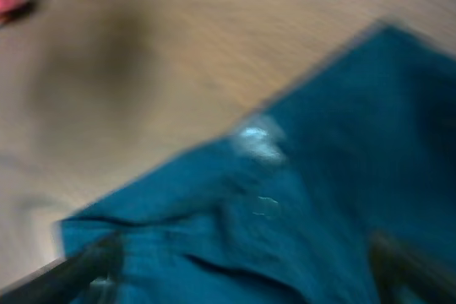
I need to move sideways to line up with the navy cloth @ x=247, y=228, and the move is 0.1 inches to the right.
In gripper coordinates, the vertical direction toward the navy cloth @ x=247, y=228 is down.
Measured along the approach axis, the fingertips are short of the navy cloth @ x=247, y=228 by 5.2 inches.
